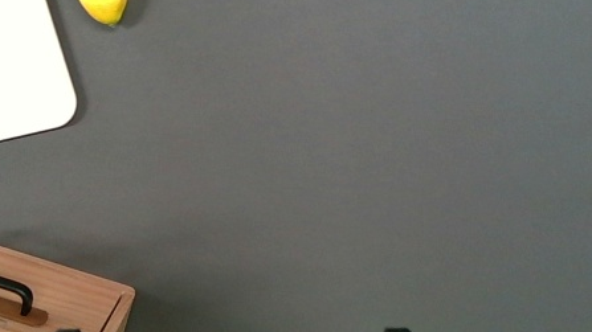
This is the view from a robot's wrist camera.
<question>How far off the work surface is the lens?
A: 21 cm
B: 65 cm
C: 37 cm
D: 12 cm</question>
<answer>B</answer>
